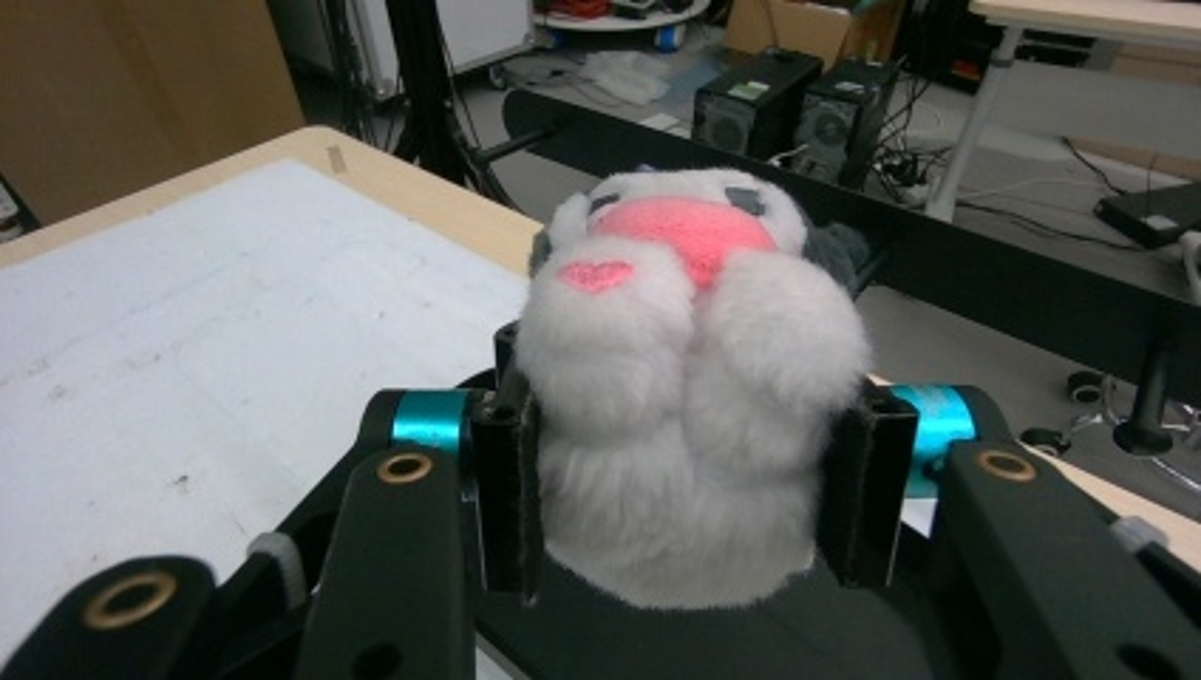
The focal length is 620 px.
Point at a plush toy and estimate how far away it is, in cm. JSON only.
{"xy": [695, 344], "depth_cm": 8.1}
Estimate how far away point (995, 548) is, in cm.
5.7
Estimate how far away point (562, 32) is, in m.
2.797
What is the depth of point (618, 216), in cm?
9.9
